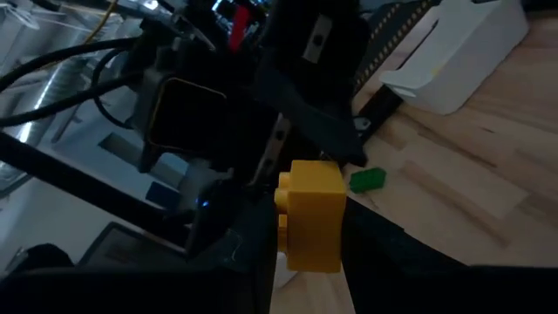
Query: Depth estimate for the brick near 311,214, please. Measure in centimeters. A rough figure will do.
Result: Approximately 9 centimeters.
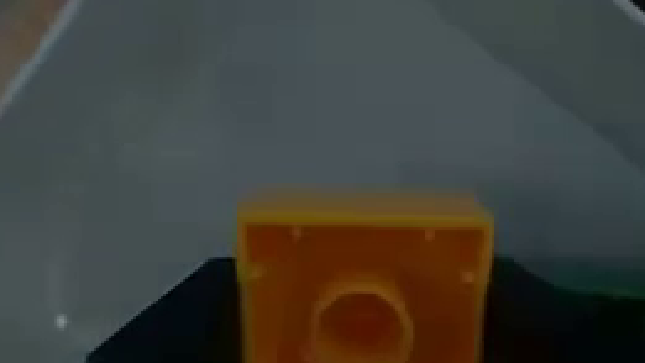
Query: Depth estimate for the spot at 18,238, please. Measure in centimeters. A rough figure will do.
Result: Approximately 16 centimeters.
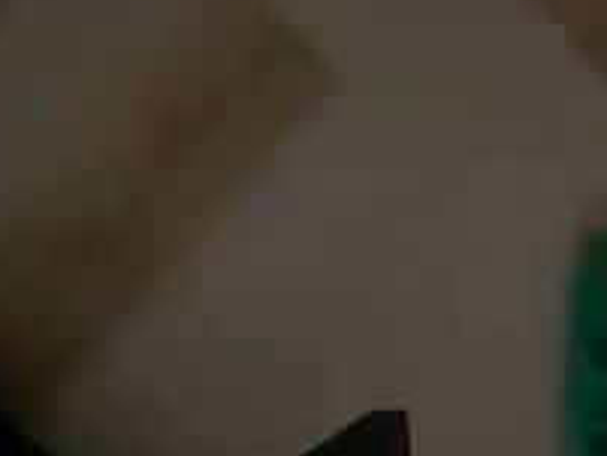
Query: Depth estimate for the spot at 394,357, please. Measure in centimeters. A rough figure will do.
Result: Approximately 17 centimeters.
